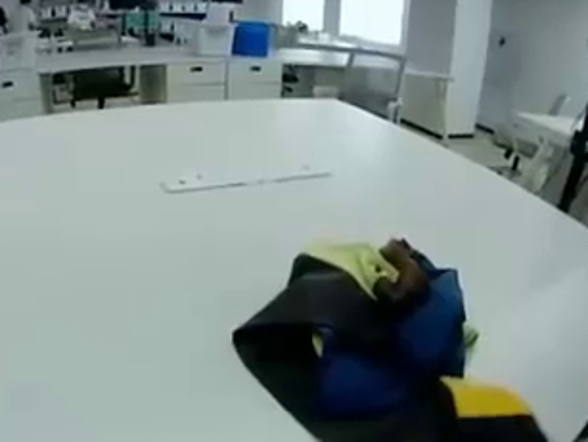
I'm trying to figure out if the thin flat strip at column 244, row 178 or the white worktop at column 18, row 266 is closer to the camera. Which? The white worktop.
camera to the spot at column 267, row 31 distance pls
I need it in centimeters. Approximately 260.2 centimeters.
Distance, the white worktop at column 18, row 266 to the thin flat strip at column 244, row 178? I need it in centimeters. Approximately 38.7 centimeters.
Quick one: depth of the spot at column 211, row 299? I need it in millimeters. Approximately 390 millimeters.
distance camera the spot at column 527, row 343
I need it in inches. Approximately 15.0 inches.
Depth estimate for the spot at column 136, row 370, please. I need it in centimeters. Approximately 29.6 centimeters.
